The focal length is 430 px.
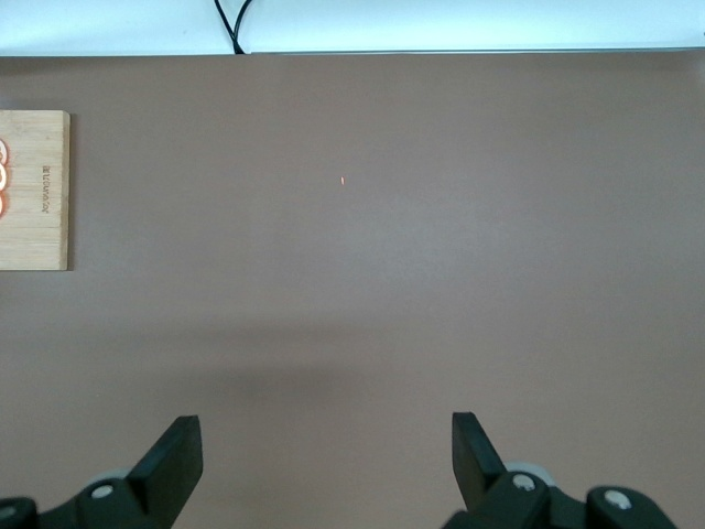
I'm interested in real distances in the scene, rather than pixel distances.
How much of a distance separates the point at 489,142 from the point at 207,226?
437 mm

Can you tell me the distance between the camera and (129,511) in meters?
0.10

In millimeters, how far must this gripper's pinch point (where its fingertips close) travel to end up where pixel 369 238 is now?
479

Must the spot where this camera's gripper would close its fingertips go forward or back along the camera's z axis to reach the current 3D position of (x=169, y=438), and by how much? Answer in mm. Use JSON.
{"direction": "back", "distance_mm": 33}

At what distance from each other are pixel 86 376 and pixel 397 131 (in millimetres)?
591

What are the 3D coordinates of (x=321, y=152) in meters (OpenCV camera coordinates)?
(-0.051, -0.169, 0.634)

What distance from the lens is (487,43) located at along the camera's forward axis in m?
0.63

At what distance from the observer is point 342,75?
2.089 feet

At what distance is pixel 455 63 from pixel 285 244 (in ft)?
1.22

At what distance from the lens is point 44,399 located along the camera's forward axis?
63.2 cm

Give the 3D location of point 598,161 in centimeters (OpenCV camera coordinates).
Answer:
(36.1, -15.6, 62.8)

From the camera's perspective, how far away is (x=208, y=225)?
0.64 metres

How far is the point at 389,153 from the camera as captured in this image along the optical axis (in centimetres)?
63.3

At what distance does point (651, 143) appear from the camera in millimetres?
627

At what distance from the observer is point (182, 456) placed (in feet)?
0.43

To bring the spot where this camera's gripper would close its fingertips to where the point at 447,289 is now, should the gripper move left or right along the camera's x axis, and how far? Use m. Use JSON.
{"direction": "right", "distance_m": 0.147}

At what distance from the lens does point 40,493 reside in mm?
628

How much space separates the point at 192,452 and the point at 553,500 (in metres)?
0.11

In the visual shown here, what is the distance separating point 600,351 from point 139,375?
0.68 metres

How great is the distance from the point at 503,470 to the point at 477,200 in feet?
1.82

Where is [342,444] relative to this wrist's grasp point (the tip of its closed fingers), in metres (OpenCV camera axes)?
(-0.009, 0.202, 0.460)

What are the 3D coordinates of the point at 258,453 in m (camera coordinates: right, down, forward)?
(-0.143, 0.276, 0.625)
